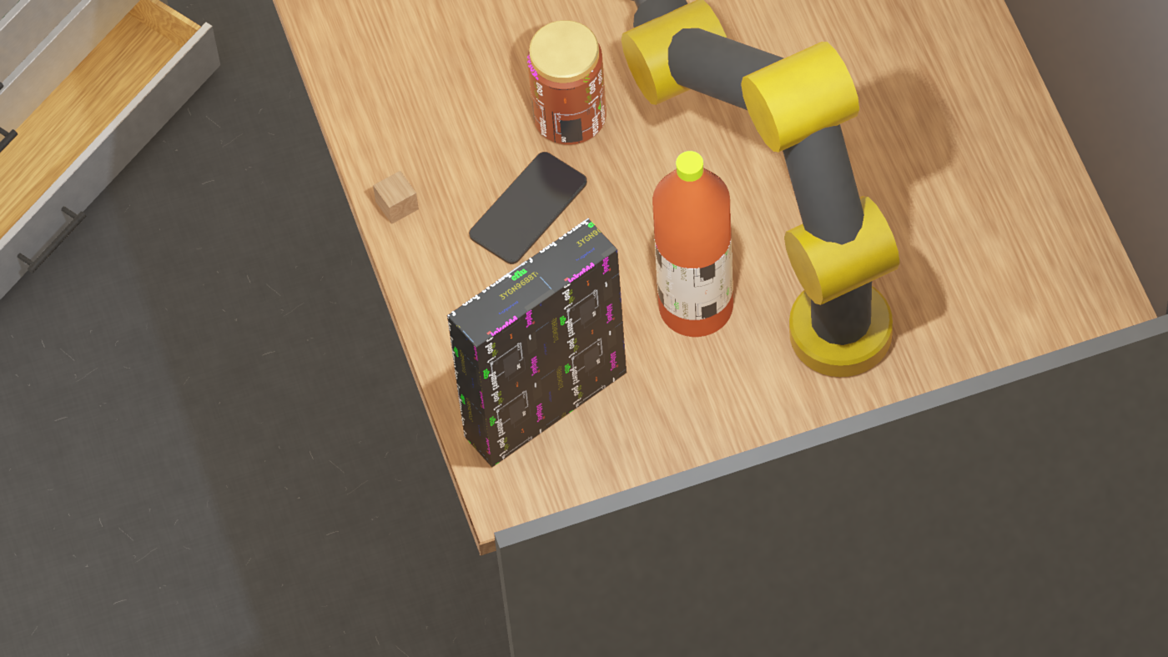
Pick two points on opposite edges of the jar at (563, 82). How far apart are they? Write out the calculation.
Actual size ≈ 8.8 cm
Edge pixels: (530, 86), (603, 78)
Apparent size = √((603 − 530)² + (86 − 78)²) = 73 px
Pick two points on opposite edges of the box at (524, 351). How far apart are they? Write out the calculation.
Actual size ≈ 22.5 cm
Edge pixels: (459, 398), (620, 285)
Apparent size = √((620 − 459)² + (398 − 285)²) = 197 px
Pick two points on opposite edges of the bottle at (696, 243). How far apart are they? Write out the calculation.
Actual size ≈ 8.6 cm
Edge pixels: (655, 245), (731, 242)
Apparent size = √((731 − 655)² + (245 − 242)²) = 76 px
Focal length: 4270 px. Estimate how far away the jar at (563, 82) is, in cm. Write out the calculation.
Distance from the camera = focal length × actual size / apparent size = 4270 × 8.8 / 73 = 514.7 cm
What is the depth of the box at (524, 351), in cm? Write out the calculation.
Distance from the camera = focal length × actual size / apparent size = 4270 × 22.5 / 197 = 487.7 cm
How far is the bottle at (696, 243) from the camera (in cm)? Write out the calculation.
Distance from the camera = focal length × actual size / apparent size = 4270 × 8.6 / 76 = 483.2 cm
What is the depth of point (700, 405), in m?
4.961
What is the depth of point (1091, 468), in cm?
486.3
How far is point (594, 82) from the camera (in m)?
5.058
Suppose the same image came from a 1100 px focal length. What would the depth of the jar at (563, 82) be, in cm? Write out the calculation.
Distance from the camera = focal length × actual size / apparent size = 1100 × 8.8 / 73 = 132.6 cm
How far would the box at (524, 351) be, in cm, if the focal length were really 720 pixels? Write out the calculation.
Distance from the camera = focal length × actual size / apparent size = 720 × 22.5 / 197 = 82.2 cm
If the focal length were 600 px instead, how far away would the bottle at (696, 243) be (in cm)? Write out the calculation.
Distance from the camera = focal length × actual size / apparent size = 600 × 8.6 / 76 = 67.9 cm
